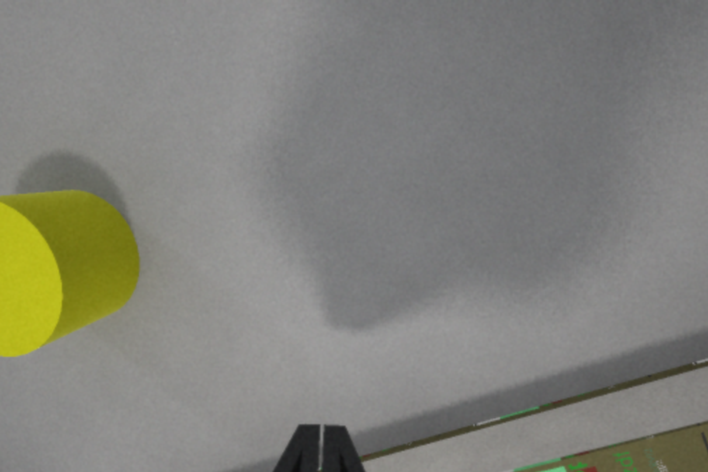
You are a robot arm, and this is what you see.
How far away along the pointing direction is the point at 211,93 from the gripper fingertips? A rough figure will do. Estimated 5 centimetres.
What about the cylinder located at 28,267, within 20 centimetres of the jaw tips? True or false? True
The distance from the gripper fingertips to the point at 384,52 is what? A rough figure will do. About 10 centimetres straight-line.
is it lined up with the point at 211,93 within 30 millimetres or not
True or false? False
